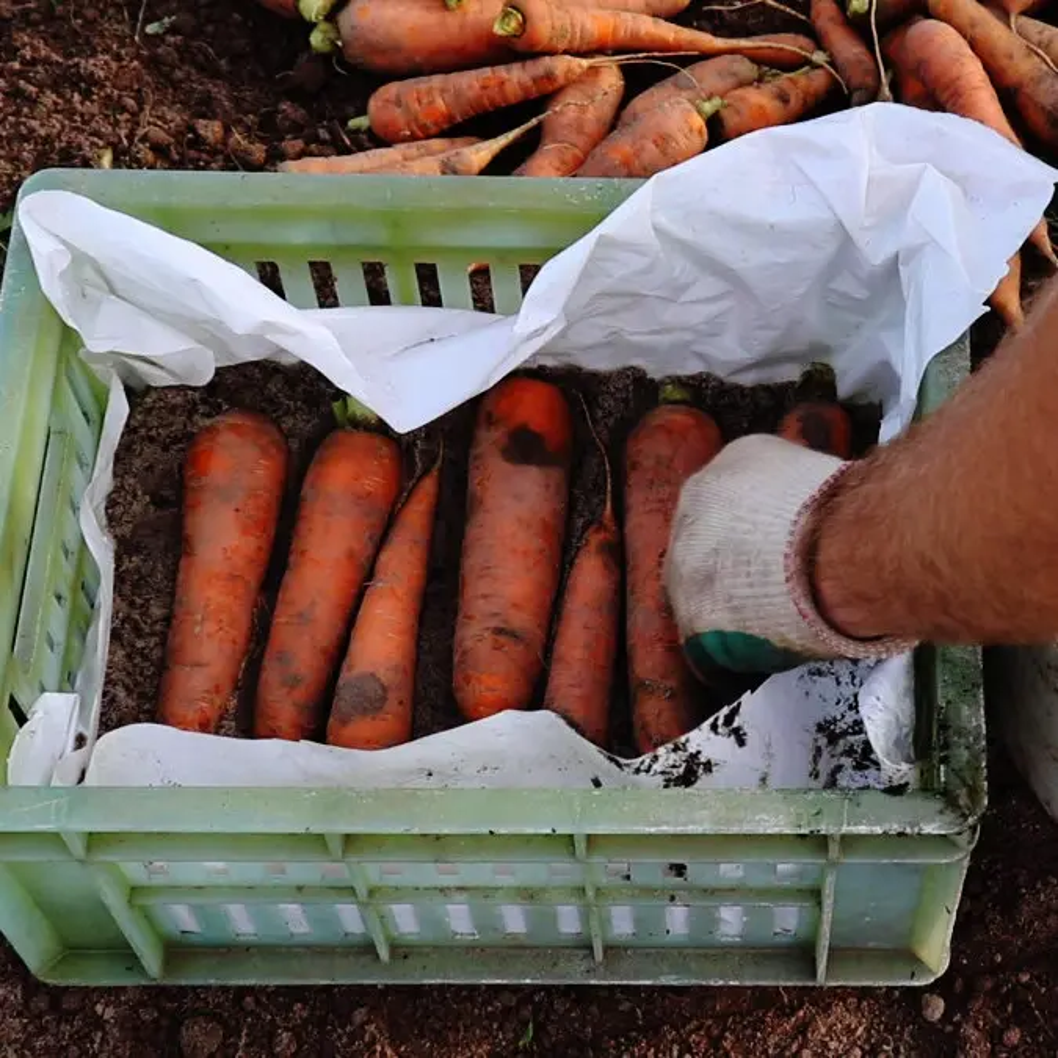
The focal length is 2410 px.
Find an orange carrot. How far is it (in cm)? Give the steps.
Pixel: (646, 550)
Endpoints: (649, 751), (668, 387)
Size in the image = sqrt((668 - 649)**2 + (751 - 387)**2) = 364 px
Physical size ~ 16.9 cm
Distance from the camera = focal length * physical size / size in the image = 2410 * 16.9 / 364 = 111.9 cm
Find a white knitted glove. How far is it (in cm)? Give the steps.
Pixel: (754, 560)
Endpoints: (748, 438), (760, 670)
Size in the image = sqrt((760 - 748)**2 + (670 - 438)**2) = 232 px
Physical size ~ 9.8 cm
Distance from the camera = focal length * physical size / size in the image = 2410 * 9.8 / 232 = 101.8 cm
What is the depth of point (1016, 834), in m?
1.086
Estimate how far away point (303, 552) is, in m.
1.122
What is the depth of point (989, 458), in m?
0.819
